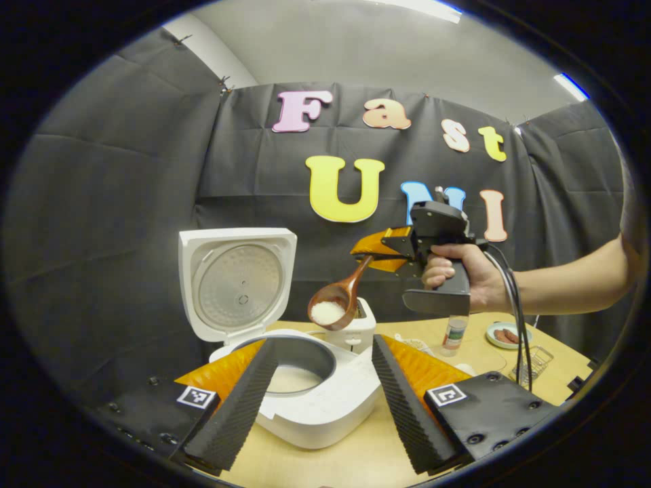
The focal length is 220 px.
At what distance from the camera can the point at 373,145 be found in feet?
3.00

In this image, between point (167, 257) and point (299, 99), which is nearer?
point (167, 257)

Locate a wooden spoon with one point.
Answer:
(342, 299)

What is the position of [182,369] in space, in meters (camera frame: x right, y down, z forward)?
(-0.632, 0.626, 0.642)

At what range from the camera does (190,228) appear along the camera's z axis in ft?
2.61

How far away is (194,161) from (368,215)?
0.83 meters

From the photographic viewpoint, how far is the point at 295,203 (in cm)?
89.9

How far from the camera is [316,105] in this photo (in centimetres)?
89.2

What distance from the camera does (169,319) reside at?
0.65 m

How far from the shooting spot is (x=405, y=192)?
3.032ft

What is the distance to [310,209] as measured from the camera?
2.969ft

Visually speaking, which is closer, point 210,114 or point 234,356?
point 234,356

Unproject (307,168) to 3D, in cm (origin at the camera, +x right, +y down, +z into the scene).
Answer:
(-7.8, -38.0, 90.1)

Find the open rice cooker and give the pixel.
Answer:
(320,400)

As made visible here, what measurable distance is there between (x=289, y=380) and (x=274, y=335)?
0.14 m

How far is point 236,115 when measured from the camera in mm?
859

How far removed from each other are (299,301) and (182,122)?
3.484ft

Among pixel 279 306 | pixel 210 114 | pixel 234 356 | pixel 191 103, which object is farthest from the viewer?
pixel 210 114

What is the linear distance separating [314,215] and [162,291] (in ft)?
2.38
